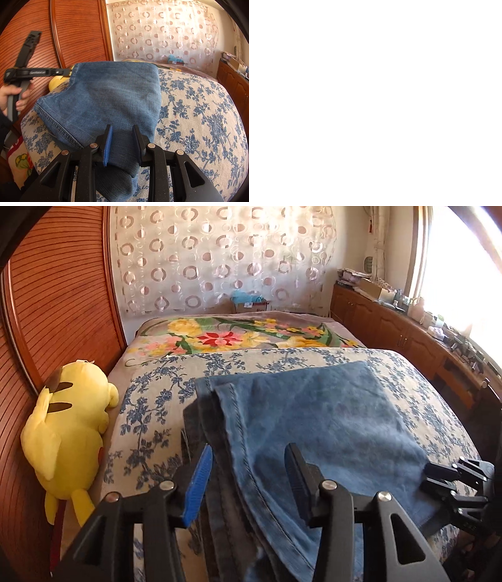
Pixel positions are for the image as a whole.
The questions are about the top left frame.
(1) 280 centimetres: is point (x=189, y=66) farther than that from the camera? Reply YES or NO.
Solution: NO
(2) hey which is further back, point (x=112, y=26) or the pants at (x=108, y=93)
Solution: point (x=112, y=26)
(3) Tell me: point (x=146, y=145) or point (x=167, y=143), which is nearer the camera?
Solution: point (x=146, y=145)
